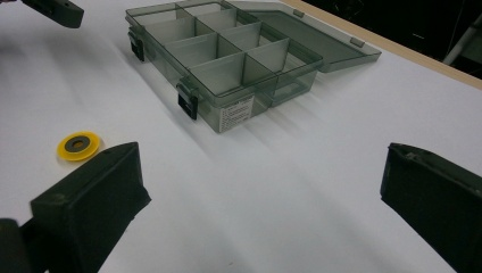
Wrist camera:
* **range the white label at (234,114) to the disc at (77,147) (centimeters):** 12.5
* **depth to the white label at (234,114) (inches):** 8.3
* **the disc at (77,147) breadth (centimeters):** 2.9
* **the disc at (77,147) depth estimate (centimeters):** 18.8
